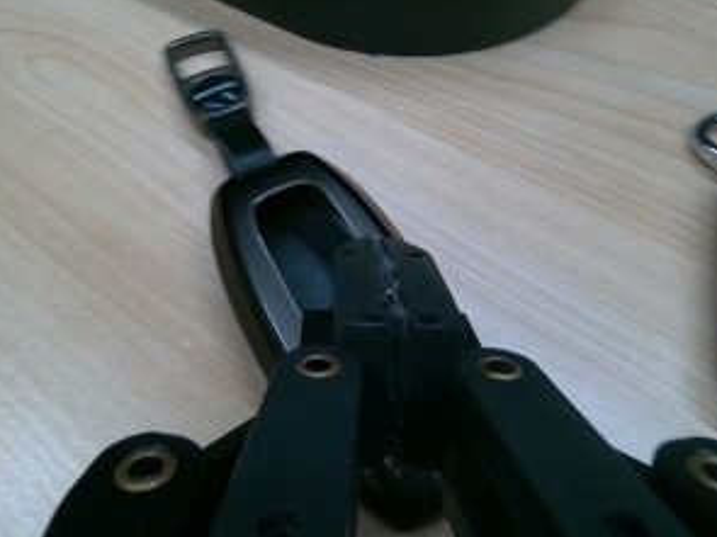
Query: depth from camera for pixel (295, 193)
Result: Around 11.7 cm.
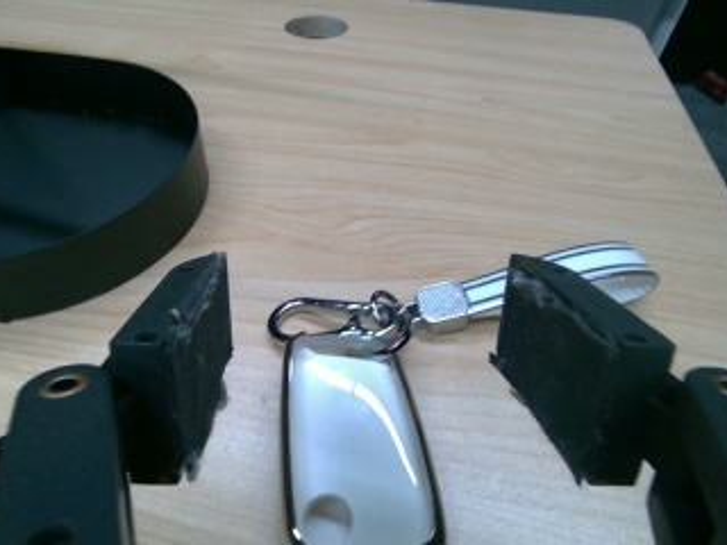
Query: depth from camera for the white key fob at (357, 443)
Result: Around 13.4 cm.
